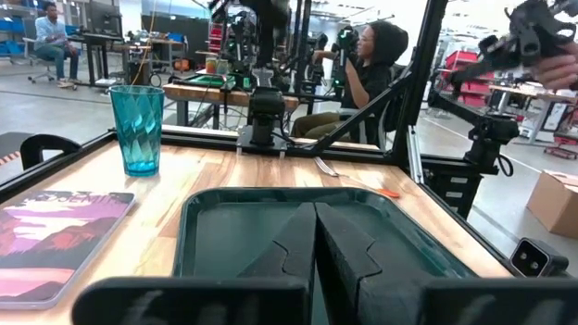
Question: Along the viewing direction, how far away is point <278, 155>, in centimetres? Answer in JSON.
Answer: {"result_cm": 76.7}

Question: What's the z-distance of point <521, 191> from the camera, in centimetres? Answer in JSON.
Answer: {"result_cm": 312.4}

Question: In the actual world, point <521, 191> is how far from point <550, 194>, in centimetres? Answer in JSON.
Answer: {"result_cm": 66.6}

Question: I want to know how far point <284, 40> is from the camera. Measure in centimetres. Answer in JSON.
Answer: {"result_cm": 69.5}

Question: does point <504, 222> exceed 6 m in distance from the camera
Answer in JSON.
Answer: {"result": false}

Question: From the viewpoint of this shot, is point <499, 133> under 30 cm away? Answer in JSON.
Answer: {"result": false}

